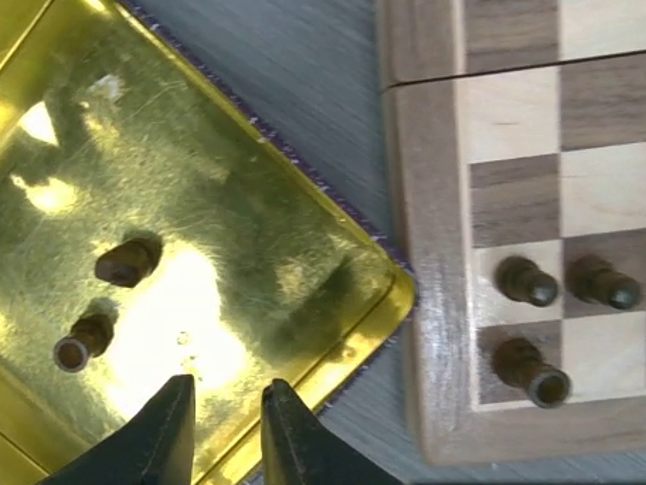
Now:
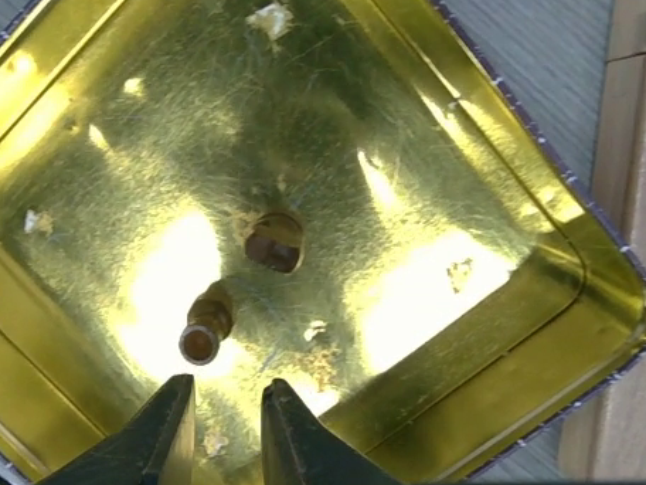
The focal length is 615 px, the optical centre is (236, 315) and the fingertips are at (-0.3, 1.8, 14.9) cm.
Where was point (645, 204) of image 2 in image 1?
[414, 203]
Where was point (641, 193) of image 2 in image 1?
[409, 195]
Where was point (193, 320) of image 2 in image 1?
[70, 336]
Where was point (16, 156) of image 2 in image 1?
out of view
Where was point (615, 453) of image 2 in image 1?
[438, 410]
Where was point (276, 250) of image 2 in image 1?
[118, 270]
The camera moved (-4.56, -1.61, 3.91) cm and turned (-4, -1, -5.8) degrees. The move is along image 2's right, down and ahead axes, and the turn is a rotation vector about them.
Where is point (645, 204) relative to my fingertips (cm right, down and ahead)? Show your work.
In image 1: (414, 203)
Lens distortion: small
With the camera's turn undone = (414, 203) rotated by (4, 1, 5.8) degrees = (441, 177)
Disparity in x = 441 - 645 = -204 px
Pixels from centre = 441 - 236 = 205 px
Depth = (focal length × move right - pixels from centre × move ahead) / disparity = (615 × (-4.56) - 205 × 3.91) / (-204) = (-2804.4 - 801.55) / (-204) = -3605.95 / (-204) = 17.7 cm
Right of the camera ≈ 12.0 cm
Down from the camera ≈ -3.2 cm
From the fingertips = (right, down, depth) - fingertips = (12.0, -3.2, 17.7) - (-0.3, 1.8, 14.9) = (12.3, -5.0, 2.8) cm
Between the fingers? no
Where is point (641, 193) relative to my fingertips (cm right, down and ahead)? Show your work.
In image 1: (409, 195)
Lens distortion: small
With the camera's turn undone = (409, 195) rotated by (4, 1, 5.8) degrees = (437, 168)
Disparity in x = 437 - 641 = -204 px
Pixels from centre = 437 - 236 = 201 px
Depth = (focal length × move right - pixels from centre × move ahead) / disparity = (615 × (-4.56) - 201 × 3.91) / (-204) = (-2804.4 - 785.91) / (-204) = -3590.31 / (-204) = 17.6 cm
Right of the camera = (x - centre x) × depth / focal length = (641 - 236) × 17.6 / 615 = 11.6 cm
Down from the camera = (y - centre y) × depth / focal length = (193 - 315) × 17.6 / 615 = -3.5 cm
From the fingertips = (right, down, depth) - fingertips = (11.6, -3.5, 17.6) - (-0.3, 1.8, 14.9) = (11.9, -5.3, 2.7) cm
Between the fingers? no
